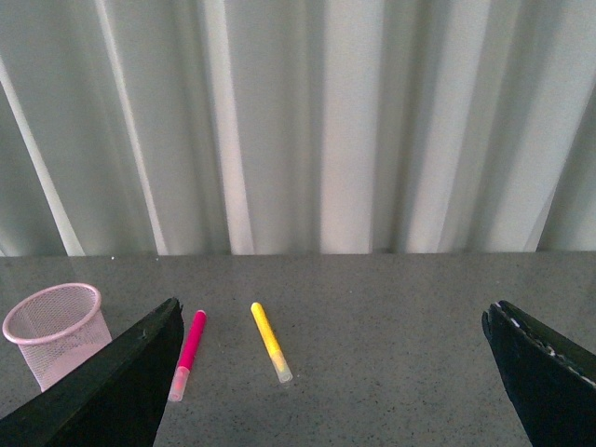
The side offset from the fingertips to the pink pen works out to 0.139 m to the left.
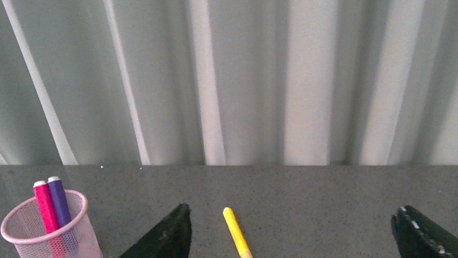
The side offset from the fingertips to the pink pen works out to 0.280 m to the left.
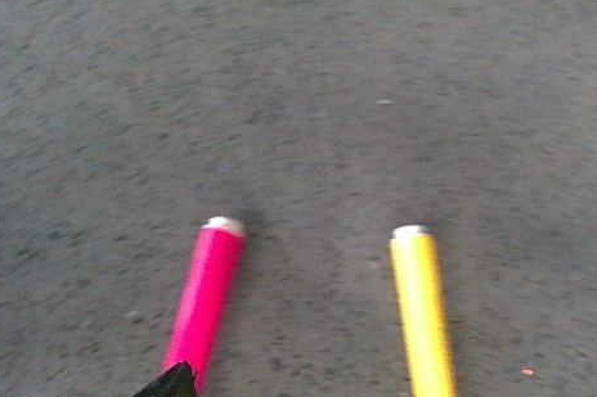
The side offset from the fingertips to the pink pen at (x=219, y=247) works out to 0.062 m to the left.
